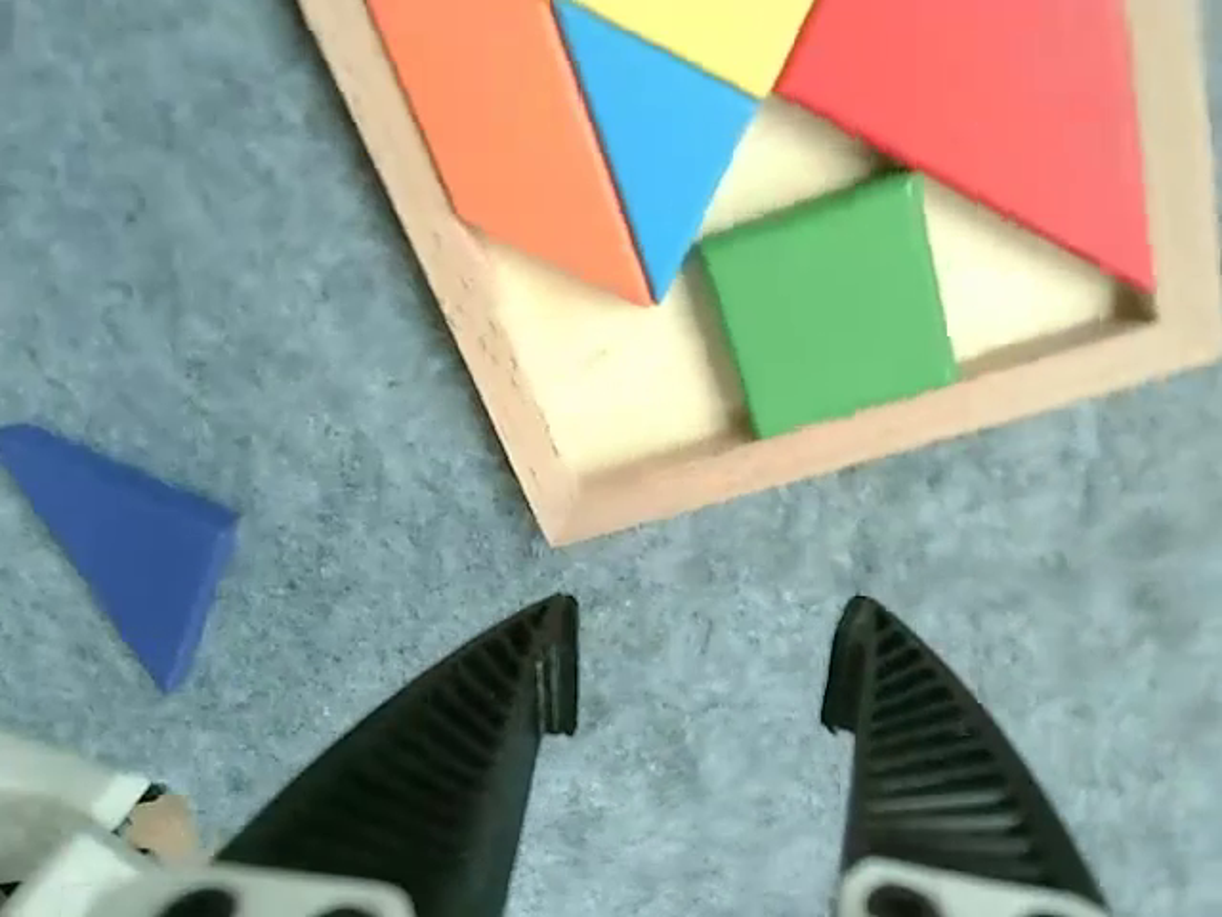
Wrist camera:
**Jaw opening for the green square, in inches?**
1.3 in.

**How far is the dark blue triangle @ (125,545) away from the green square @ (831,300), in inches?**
5.5 in.

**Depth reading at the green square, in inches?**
5.6 in.

